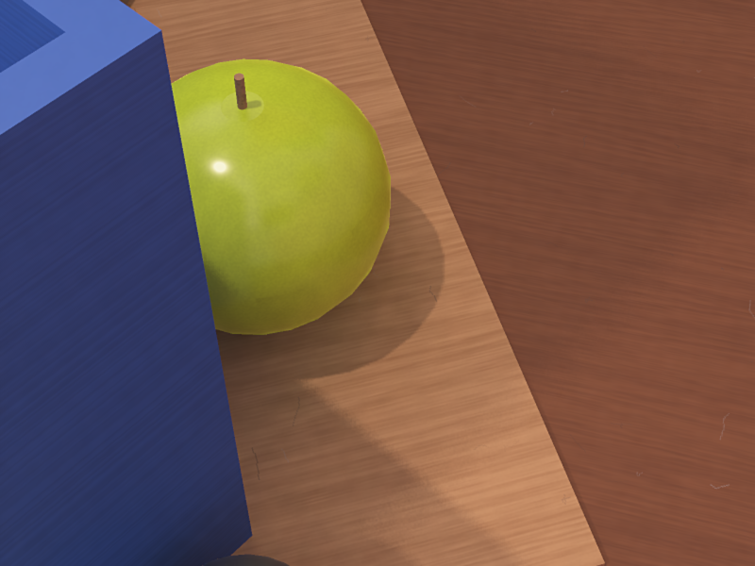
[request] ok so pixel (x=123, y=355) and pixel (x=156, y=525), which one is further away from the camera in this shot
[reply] Pixel (x=156, y=525).
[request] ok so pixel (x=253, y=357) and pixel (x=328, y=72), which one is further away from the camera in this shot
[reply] Pixel (x=328, y=72).
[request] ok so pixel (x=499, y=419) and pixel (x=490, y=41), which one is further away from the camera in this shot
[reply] Pixel (x=490, y=41).
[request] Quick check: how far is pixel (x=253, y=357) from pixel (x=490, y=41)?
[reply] 0.15 metres.
